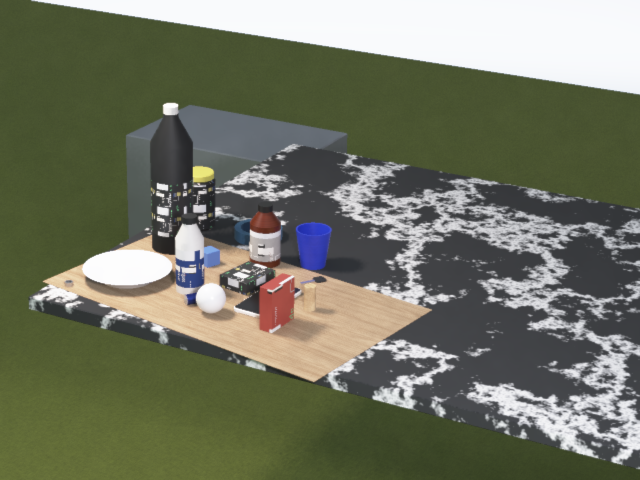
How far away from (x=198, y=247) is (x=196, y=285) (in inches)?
3.13

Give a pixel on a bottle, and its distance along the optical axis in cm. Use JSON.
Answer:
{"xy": [189, 256], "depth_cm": 285.4}

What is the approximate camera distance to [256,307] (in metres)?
2.820

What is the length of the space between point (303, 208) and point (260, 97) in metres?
3.621

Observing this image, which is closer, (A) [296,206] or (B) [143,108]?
(A) [296,206]

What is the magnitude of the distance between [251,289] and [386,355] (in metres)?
0.361

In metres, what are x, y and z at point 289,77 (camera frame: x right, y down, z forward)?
(-0.150, -0.797, 7.225)

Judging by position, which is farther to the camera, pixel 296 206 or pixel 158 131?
pixel 296 206

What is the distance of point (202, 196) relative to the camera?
316.1 cm

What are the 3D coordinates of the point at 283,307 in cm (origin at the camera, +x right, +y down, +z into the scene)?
(-6.8, 12.6, 275.2)

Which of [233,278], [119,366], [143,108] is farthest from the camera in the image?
[143,108]

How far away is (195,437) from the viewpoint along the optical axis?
397.3 cm

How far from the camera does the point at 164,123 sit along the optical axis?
2990 millimetres

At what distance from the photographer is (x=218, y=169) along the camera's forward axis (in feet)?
15.621

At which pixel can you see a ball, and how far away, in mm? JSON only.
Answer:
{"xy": [211, 298], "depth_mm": 2777}

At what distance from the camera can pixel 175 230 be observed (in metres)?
3.050

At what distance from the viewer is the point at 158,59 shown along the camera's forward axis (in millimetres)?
7474

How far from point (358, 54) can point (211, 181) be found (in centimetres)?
458.2

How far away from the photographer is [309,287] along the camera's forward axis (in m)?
2.813
